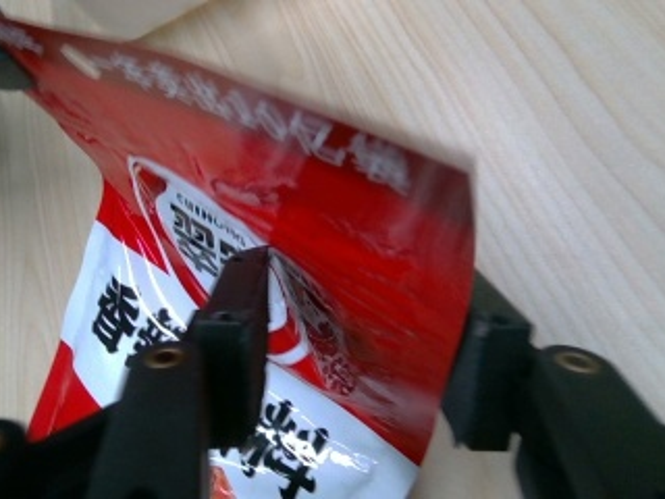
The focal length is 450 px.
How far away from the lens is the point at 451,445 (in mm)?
169

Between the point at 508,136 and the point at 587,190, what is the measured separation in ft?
0.129

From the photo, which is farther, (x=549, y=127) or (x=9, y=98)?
(x=9, y=98)

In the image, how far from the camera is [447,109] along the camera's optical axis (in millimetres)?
215

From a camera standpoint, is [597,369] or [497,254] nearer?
[597,369]

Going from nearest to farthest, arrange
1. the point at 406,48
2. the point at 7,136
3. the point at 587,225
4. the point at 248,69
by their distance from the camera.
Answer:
the point at 587,225 → the point at 406,48 → the point at 248,69 → the point at 7,136

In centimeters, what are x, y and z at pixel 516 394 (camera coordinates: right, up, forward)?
(3.0, -2.4, 7.7)

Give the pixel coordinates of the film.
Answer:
(316, 258)

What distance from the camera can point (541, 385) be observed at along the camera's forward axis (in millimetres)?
68

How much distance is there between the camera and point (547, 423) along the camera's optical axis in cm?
6.4

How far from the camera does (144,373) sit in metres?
0.063

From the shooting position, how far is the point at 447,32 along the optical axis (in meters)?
0.230

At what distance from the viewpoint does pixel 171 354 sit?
0.069m

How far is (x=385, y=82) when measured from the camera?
9.01 inches

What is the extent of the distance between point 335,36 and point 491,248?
0.472ft

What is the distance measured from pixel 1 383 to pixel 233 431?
22.6cm

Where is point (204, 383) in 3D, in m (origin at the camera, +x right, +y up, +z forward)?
(-0.019, -0.019, 0.064)
